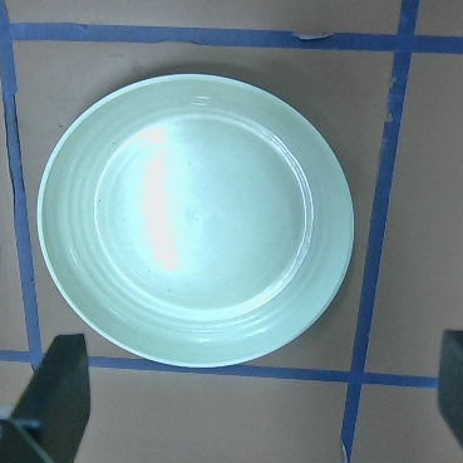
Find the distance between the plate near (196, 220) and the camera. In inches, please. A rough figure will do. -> 15
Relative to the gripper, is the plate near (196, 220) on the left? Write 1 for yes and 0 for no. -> 1
